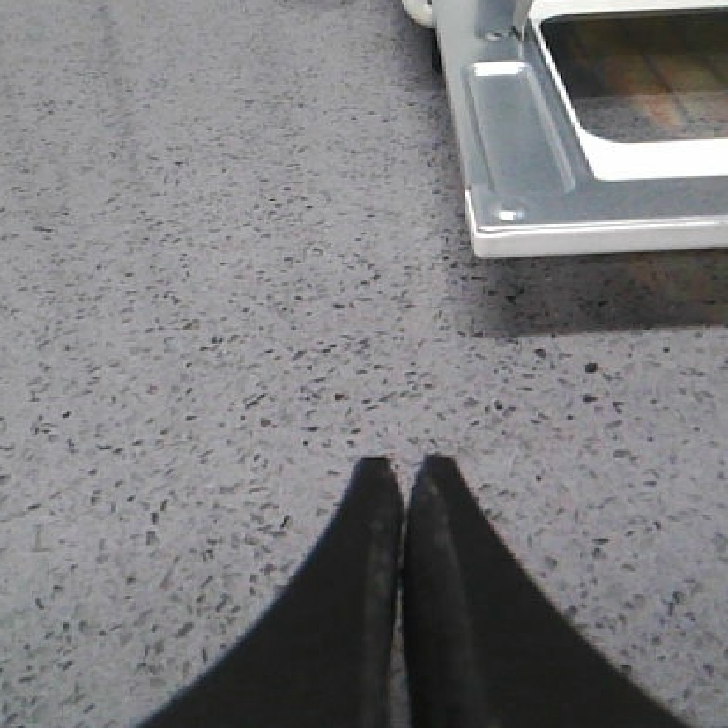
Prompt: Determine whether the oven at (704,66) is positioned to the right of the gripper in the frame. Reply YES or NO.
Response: YES

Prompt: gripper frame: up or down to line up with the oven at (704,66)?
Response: up

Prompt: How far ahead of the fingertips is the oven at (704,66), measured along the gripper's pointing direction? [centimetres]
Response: 23.8 cm

